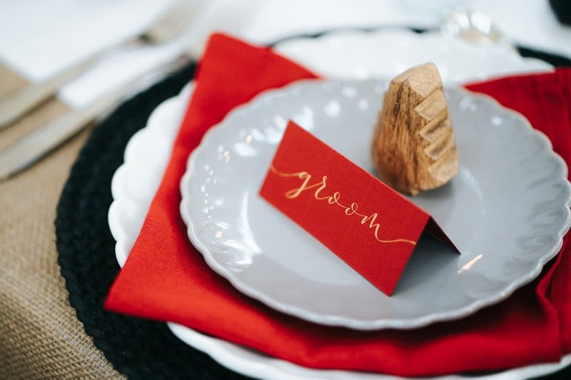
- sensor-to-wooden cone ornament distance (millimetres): 397
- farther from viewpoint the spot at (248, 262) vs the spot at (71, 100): spot at (71, 100)
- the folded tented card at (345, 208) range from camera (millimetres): 380
